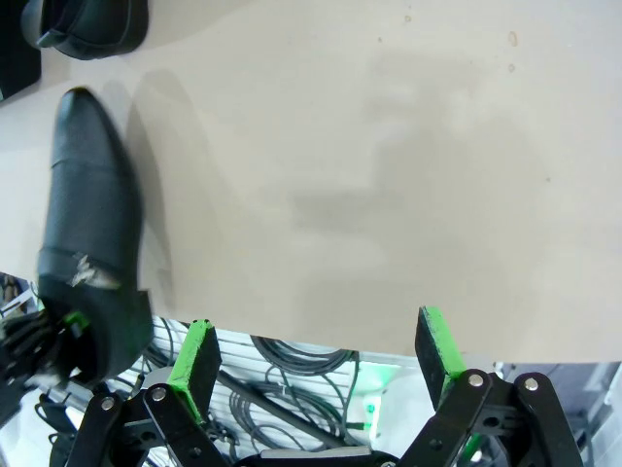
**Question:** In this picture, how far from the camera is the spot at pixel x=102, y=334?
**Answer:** 10.3in.

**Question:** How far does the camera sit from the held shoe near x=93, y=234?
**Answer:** 10.1in.

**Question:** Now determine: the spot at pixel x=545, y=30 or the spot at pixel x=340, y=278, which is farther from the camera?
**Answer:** The spot at pixel x=340, y=278.

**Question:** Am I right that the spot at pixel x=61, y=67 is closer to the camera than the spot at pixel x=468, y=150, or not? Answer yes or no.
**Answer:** No.

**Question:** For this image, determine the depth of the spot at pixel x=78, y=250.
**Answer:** 9.8in.

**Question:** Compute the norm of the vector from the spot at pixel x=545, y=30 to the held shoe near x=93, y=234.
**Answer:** 15.3in.

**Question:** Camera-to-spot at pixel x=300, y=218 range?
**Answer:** 11.5in.

